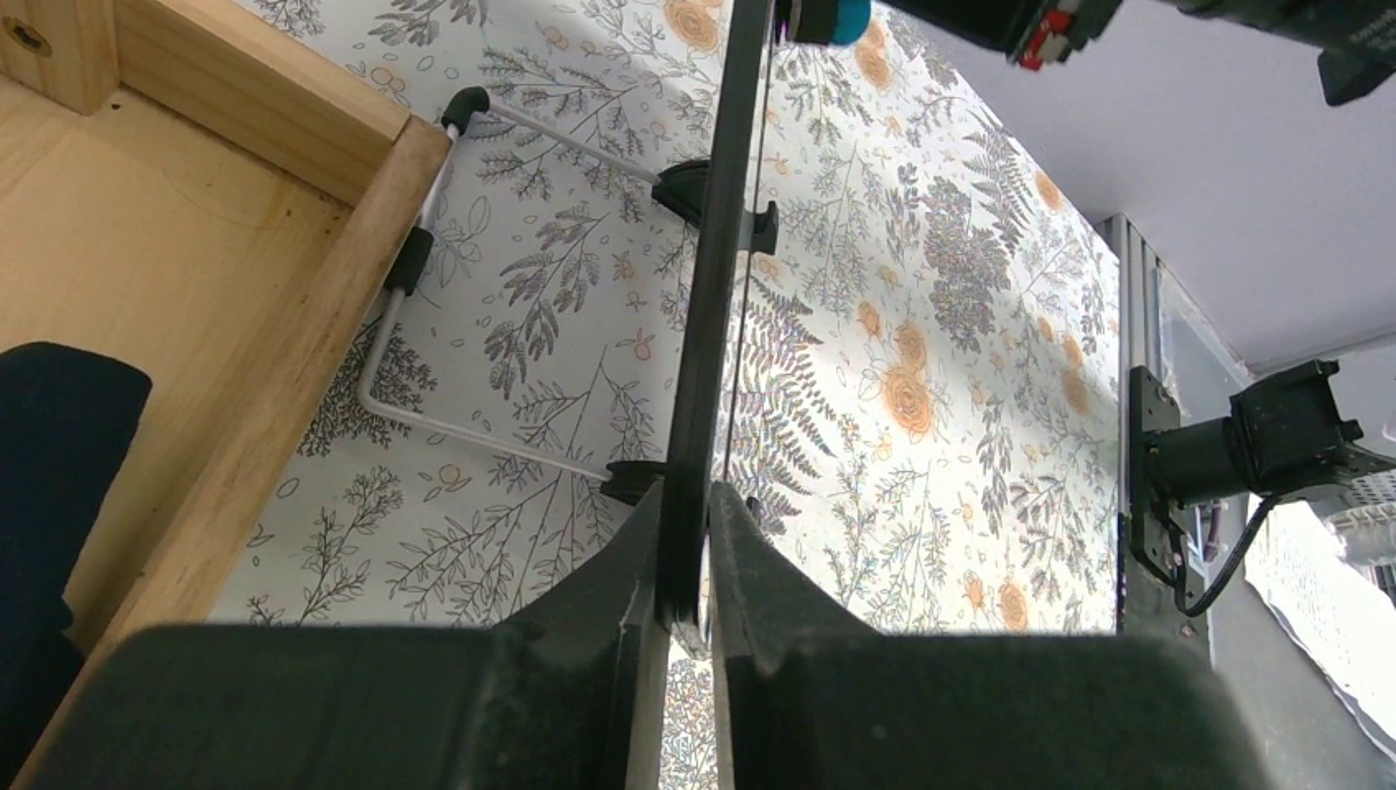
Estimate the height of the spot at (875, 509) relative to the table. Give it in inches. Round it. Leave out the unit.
0
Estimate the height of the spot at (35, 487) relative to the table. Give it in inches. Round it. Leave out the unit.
1
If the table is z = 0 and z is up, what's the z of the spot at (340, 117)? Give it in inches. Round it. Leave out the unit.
2
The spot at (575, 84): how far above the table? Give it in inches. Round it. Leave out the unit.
0
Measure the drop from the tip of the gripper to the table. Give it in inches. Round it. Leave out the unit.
5
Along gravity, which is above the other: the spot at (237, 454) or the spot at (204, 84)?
spot at (237, 454)
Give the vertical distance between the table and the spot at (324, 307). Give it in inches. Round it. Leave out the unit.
2
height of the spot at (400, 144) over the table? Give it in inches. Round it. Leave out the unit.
2
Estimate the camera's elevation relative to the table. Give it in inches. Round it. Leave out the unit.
10
